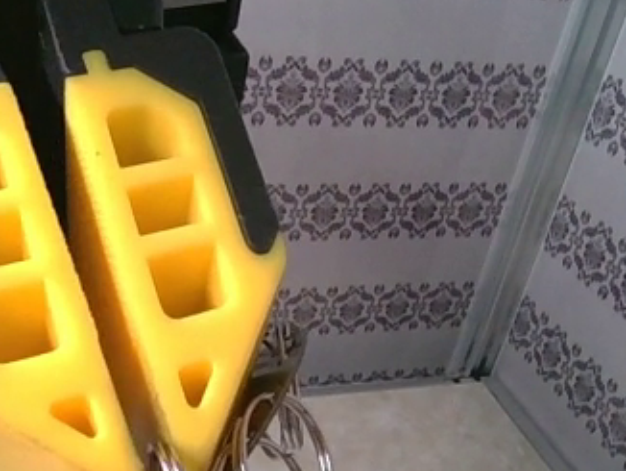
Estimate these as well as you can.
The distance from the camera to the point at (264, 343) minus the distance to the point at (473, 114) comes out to -28.5 inches.
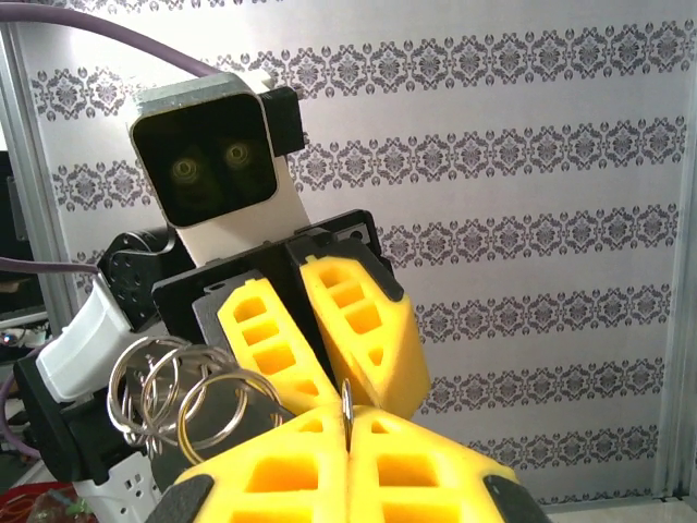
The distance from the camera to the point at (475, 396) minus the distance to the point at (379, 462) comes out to 26.8 inches.
